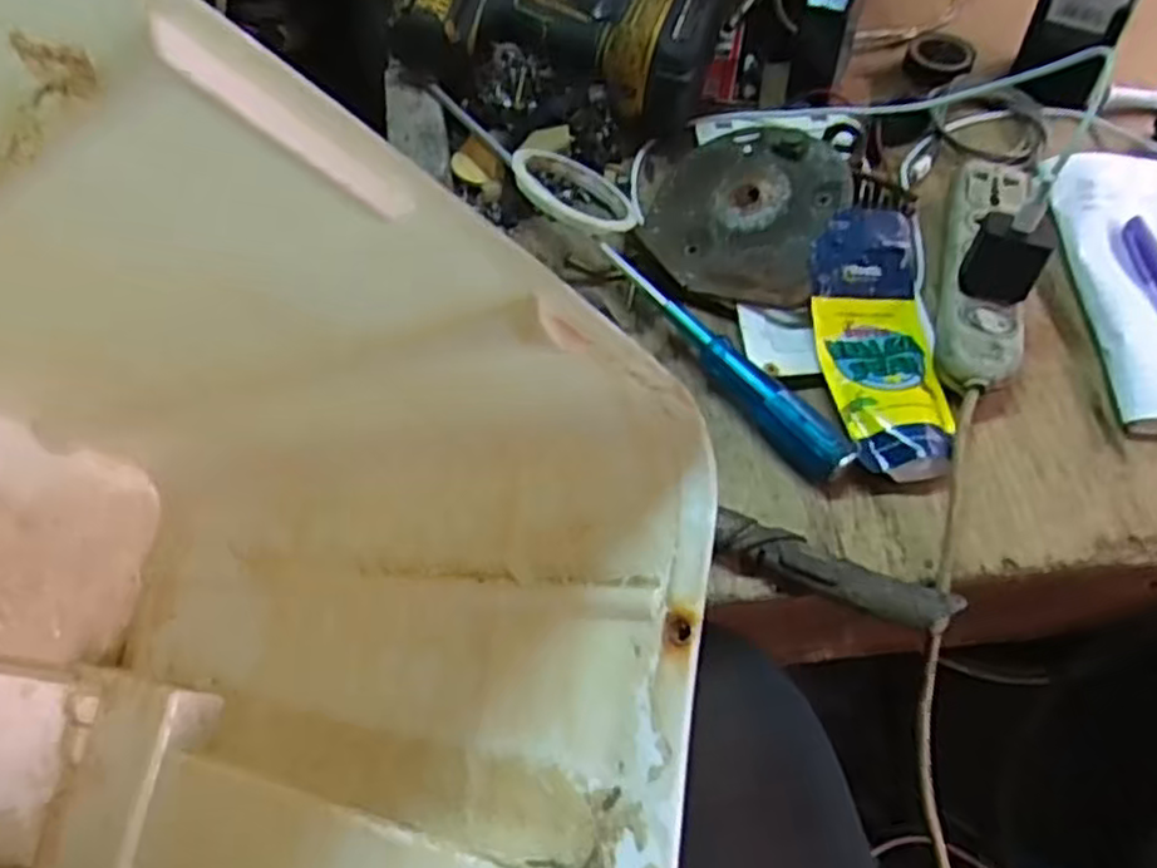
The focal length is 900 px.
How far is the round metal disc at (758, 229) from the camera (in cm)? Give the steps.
Edges: (638, 195), (854, 195)
True size ≈ 13.6 cm
Size in pixels = 854 − 638 = 216 px
Depth = focal length × true size / size in pixels = 900 × 13.6 / 216 = 56.7 cm
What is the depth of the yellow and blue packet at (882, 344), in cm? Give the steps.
Edges: (852, 205), (902, 484)
True size ≈ 16.1 cm
Size in pixels = √((902 − 852)² + (484 − 205)²) = 283 px
Depth = focal length × true size / size in pixels = 900 × 16.1 / 283 = 51.2 cm
